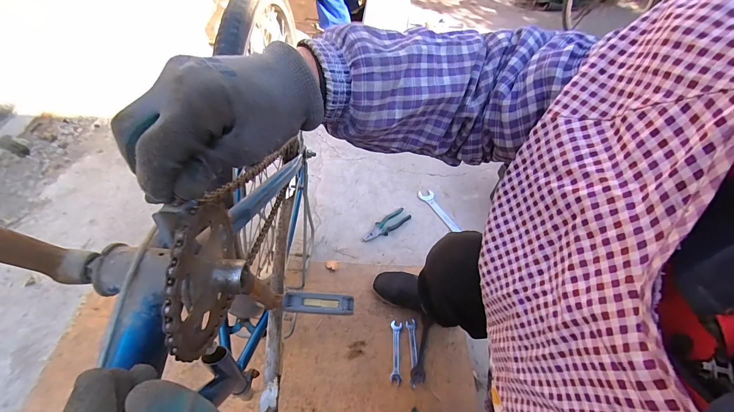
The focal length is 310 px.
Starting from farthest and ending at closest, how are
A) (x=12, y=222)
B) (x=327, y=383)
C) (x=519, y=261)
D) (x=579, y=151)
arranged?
(x=12, y=222) → (x=327, y=383) → (x=519, y=261) → (x=579, y=151)

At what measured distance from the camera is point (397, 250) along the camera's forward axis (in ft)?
3.309

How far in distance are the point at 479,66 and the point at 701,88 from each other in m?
0.159

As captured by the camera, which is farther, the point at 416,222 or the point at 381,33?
the point at 416,222

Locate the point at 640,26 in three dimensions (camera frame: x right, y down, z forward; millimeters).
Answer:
(187, -123, 215)

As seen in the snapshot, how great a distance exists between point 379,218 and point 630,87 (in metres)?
0.907

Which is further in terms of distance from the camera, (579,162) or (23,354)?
(23,354)

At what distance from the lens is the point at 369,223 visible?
1073mm

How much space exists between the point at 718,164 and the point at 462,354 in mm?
780

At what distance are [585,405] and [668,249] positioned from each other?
10.1cm

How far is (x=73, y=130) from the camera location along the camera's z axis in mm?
1196

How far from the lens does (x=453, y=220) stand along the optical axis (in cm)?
110.4

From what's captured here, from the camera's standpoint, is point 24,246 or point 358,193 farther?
point 358,193

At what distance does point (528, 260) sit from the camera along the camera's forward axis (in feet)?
0.762

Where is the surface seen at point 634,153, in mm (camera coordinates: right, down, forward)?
(155, -31, 182)

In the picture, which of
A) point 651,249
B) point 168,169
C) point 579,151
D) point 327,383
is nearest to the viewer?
point 651,249

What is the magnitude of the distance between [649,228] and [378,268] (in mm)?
790

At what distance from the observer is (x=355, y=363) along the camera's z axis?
0.765 m

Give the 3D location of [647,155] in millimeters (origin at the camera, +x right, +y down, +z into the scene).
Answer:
(157, -28, 176)

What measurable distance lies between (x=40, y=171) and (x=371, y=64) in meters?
1.370

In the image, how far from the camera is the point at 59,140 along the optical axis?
1150mm

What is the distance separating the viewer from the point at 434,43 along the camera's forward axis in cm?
26.2

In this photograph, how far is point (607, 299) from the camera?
16.5cm
